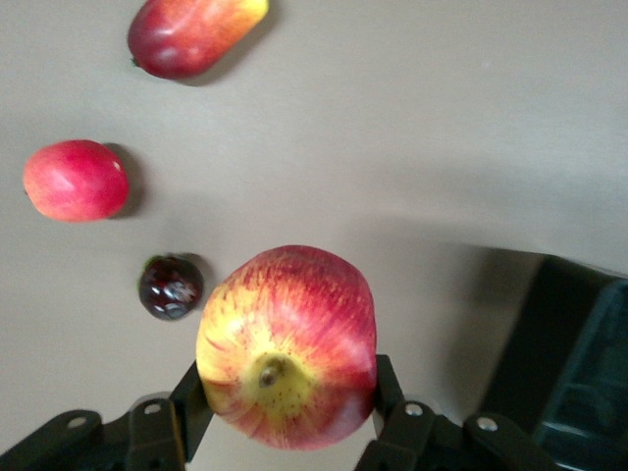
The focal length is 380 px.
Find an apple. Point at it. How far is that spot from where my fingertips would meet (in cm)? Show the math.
Where the fingertips would meet: at (293, 383), depth ~ 16.4 cm
Apple: at (287, 339), depth ~ 11.9 cm
Forward = object depth - fingertip depth = 11.9 - 16.4 = -4.5 cm
Right of the fingertips ~ 0.1 cm
Down from the fingertips ~ -3.1 cm
Total distance = sqrt(forward**2 + right**2 + down**2) = sqrt((-4.5)**2 + 0.1**2 + (-3.1)**2) = 5.5 cm
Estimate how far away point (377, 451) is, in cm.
8.8
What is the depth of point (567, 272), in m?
0.319
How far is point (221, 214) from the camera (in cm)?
37.8
